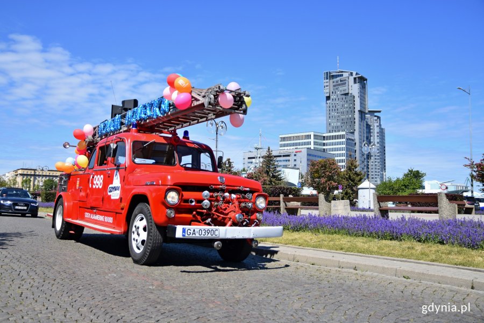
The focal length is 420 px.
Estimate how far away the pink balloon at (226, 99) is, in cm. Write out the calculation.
Opposite edges: (225, 91), (225, 108)
Actual size ≈ 30.1 cm
Size in pixels = 108 - 91 = 17 px
Depth = focal length · actual size / size in pixels = 420 · 30.1 / 17 = 743.6 cm
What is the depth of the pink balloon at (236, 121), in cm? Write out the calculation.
Opposite edges: (229, 120), (244, 120)
Actual size ≈ 29.8 cm
Size in pixels = 244 - 229 = 15 px
Depth = focal length · actual size / size in pixels = 420 · 29.8 / 15 = 834.4 cm
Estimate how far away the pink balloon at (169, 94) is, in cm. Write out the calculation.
Opposite edges: (171, 87), (166, 99)
Actual size ≈ 25.7 cm
Size in pixels = √((171 - 166)² + (99 - 87)²) = 13 px
Depth = focal length · actual size / size in pixels = 420 · 25.7 / 13 = 830.3 cm
